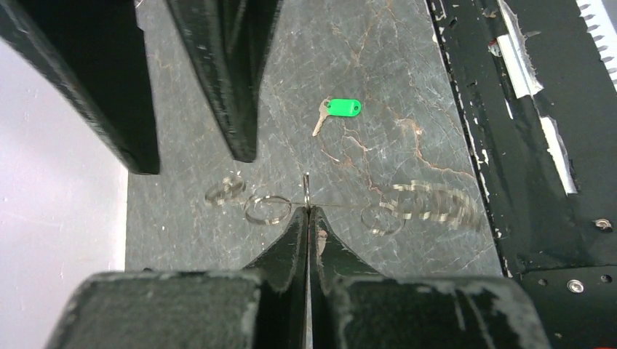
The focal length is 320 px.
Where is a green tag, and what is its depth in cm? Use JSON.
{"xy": [341, 107], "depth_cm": 40.7}
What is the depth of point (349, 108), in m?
0.401
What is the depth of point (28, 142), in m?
0.619
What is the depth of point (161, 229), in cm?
60.9
